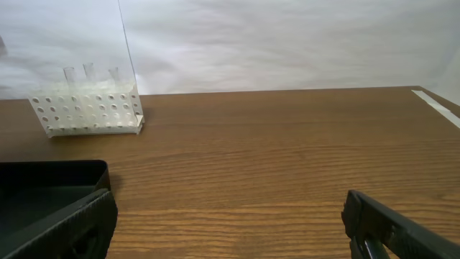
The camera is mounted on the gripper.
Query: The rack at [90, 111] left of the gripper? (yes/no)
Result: yes
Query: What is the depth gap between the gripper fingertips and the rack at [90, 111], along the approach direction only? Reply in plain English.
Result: 300 mm.
